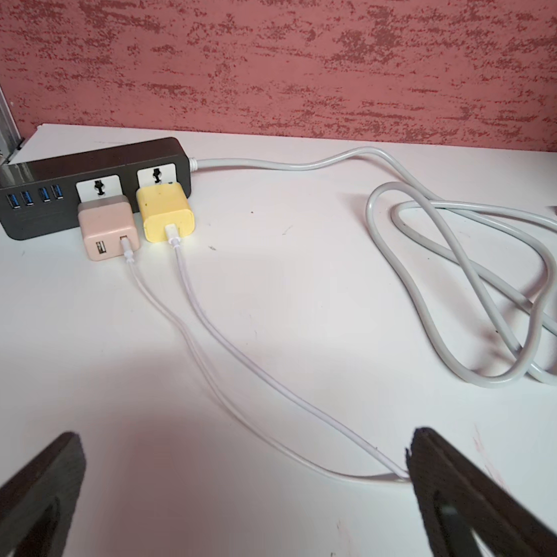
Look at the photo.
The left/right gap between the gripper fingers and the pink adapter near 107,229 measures 0.110 m to the left.
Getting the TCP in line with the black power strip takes 0.129 m to the left and 0.009 m up.
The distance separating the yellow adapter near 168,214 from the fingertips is 0.215 m.
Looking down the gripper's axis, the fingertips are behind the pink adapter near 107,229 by 0.183 m.
